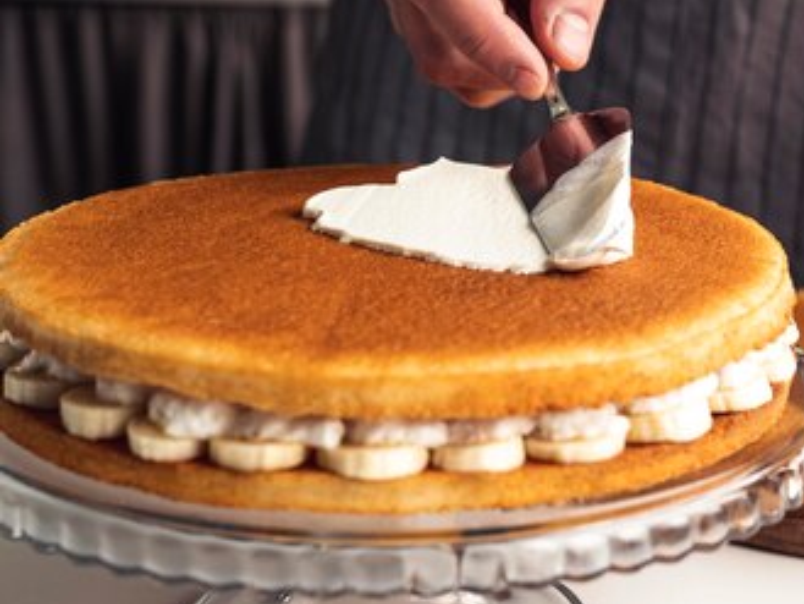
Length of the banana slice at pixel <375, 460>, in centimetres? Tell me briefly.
From one end to the other, the banana slice at pixel <375, 460> is roughly 3.2 cm.
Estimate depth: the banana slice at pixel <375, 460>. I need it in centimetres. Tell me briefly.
Along the camera's viewing axis, the banana slice at pixel <375, 460> is 86.3 cm out.
